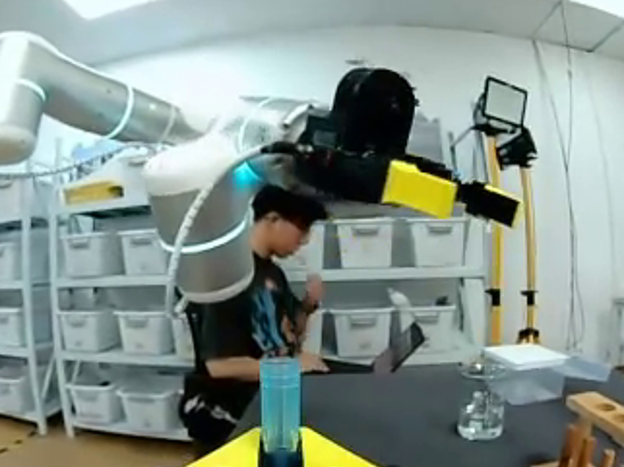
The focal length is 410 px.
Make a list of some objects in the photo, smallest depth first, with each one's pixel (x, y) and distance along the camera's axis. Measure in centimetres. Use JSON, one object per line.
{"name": "clear glass bottle", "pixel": [481, 415], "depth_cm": 42.1}
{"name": "laptop", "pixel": [402, 347], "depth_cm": 132.3}
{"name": "white storage bin", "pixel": [436, 324], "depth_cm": 184.2}
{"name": "white storage bin", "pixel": [436, 243], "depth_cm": 184.8}
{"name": "white storage bin", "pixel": [367, 332], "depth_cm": 186.4}
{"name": "white storage bin", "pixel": [363, 243], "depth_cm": 189.8}
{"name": "white storage bin", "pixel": [311, 256], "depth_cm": 194.0}
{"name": "white storage bin", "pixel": [150, 407], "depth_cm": 200.8}
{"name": "white storage bin", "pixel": [144, 332], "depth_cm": 201.2}
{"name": "white storage bin", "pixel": [88, 254], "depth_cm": 202.2}
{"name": "white storage bin", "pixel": [144, 252], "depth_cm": 203.2}
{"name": "white storage bin", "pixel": [80, 330], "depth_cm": 207.5}
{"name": "white storage bin", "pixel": [90, 404], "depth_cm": 208.0}

